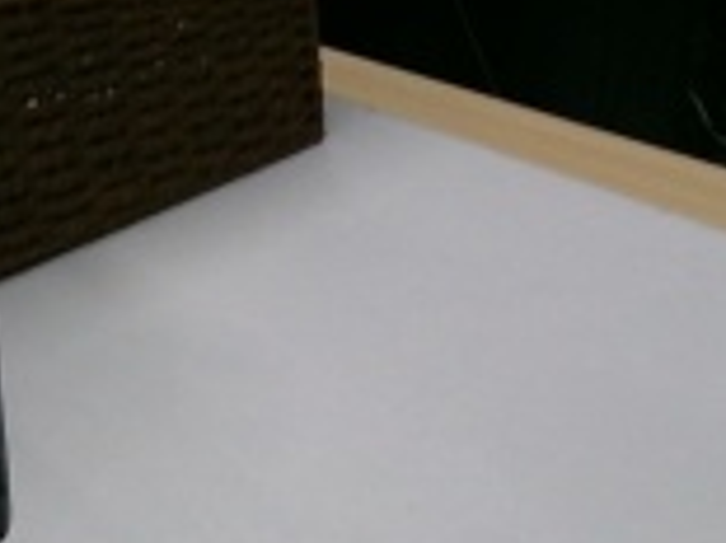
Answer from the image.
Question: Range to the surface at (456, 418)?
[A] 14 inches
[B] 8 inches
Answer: A

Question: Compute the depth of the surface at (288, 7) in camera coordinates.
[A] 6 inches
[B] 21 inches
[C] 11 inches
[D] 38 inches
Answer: B

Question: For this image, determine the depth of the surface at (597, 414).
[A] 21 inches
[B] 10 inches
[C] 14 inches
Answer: C

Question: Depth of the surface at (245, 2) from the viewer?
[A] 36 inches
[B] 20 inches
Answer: B

